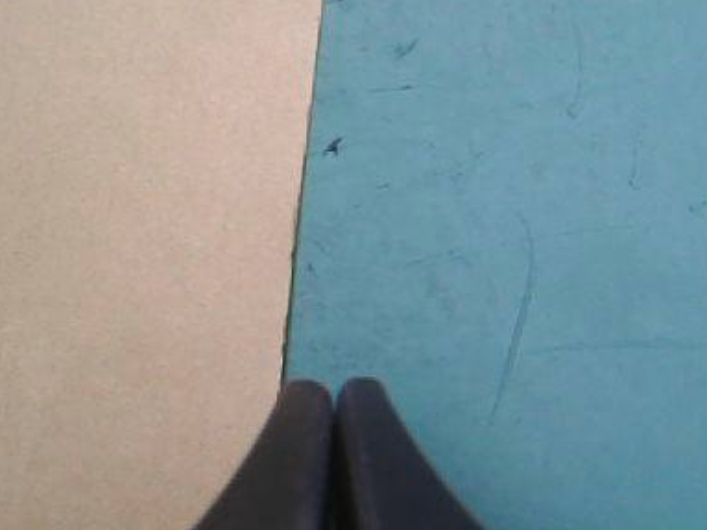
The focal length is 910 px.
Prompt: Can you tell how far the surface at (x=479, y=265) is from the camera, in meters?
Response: About 0.229 m.

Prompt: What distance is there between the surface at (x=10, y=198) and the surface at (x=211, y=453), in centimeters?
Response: It's about 8.1 cm.

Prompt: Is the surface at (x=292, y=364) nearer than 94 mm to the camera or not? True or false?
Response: false

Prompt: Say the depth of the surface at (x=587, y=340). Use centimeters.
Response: 22.5 cm or so.

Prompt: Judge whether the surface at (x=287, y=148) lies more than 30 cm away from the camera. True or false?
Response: false

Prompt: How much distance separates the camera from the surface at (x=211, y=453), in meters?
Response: 0.217 m.

